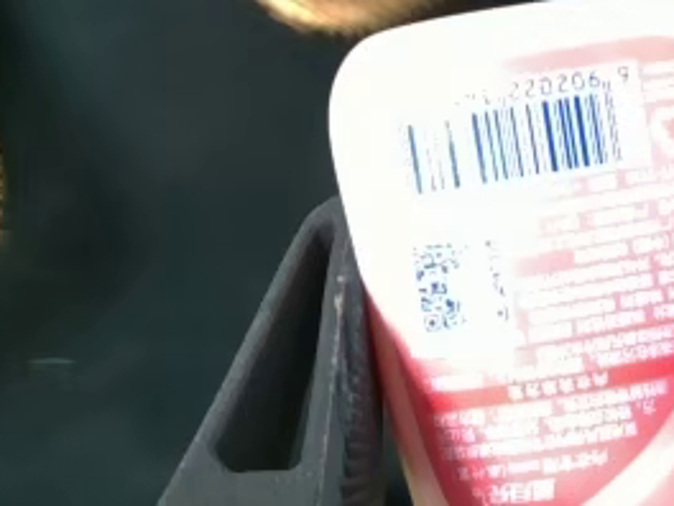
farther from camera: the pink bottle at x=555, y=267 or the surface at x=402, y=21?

the surface at x=402, y=21

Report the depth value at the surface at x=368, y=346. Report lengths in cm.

10.4 centimeters

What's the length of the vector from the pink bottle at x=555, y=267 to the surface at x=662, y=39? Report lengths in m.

0.030 meters

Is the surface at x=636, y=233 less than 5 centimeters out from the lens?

no

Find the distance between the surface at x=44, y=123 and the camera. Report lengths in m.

0.217 meters

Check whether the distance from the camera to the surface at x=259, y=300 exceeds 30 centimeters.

no

